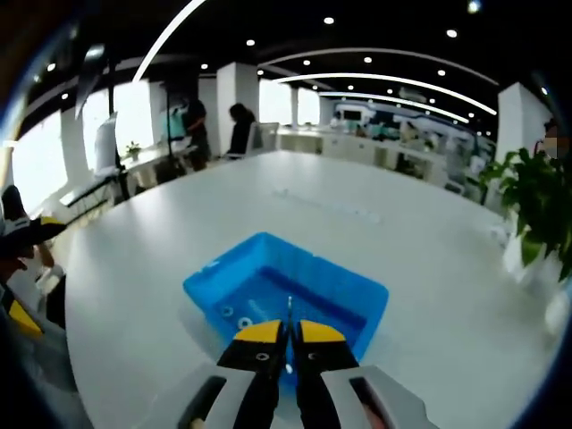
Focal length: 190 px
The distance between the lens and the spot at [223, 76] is 105.4 inches.
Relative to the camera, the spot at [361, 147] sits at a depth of 85.3 inches.
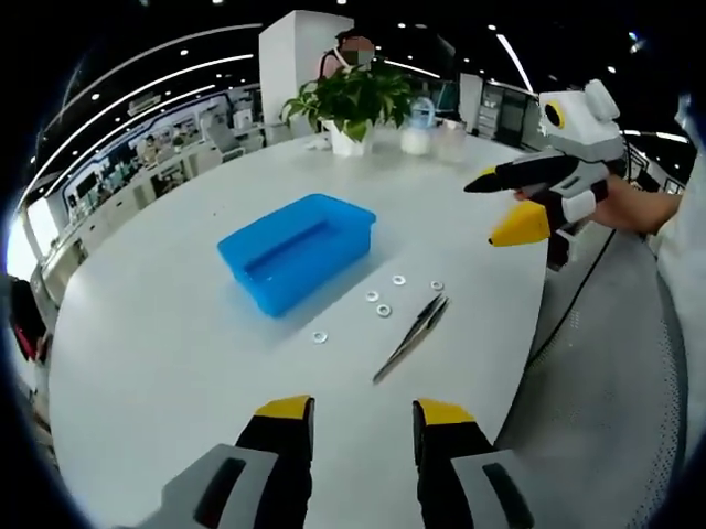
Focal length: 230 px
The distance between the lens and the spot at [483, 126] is 159.0 inches.
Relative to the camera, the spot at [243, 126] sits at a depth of 89.1 inches.
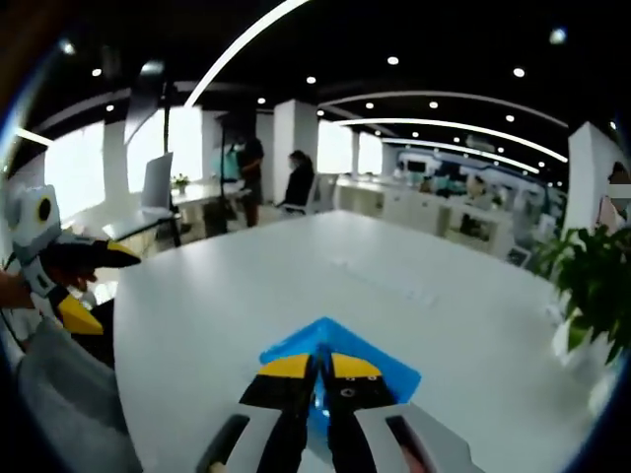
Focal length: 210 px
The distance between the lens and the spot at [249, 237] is 30.2 inches.
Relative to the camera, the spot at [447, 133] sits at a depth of 157.4 inches.
